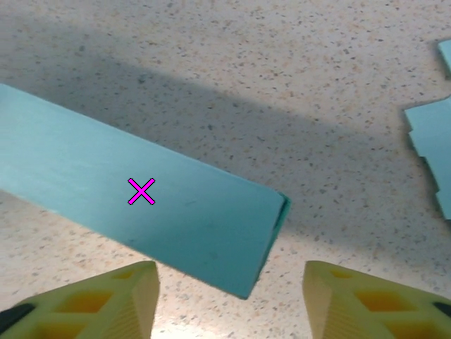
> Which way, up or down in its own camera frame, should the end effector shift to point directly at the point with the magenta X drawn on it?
up
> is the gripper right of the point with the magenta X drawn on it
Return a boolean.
true
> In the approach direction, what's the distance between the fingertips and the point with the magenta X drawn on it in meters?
0.022 meters
